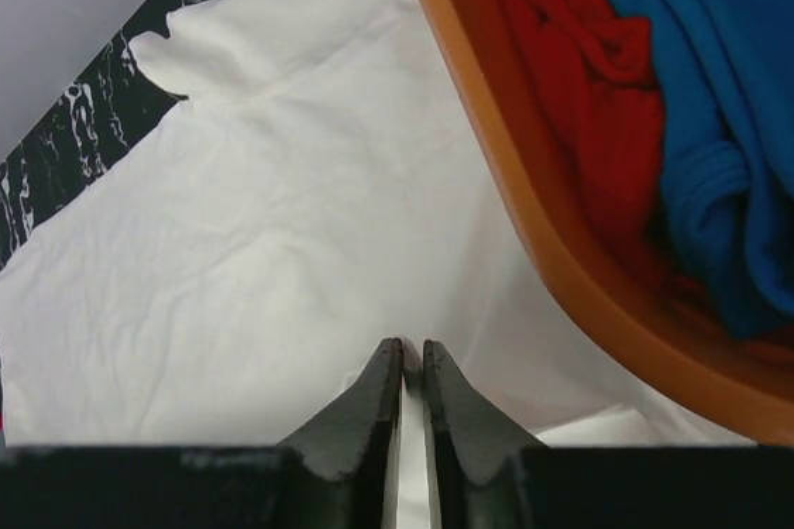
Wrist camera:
Prompt: After turning this image 90 degrees to the left, is the red cloth near (581, 67) in the bottom or top half?
Response: top

Prompt: Which half of the photo should I crop off to keep the part of the bright blue cloth near (750, 107), left or right?
Response: left

Prompt: Pushed sideways the short way to the frame's border, which border does the red cloth near (581, 67) hit, right or left?
Response: right

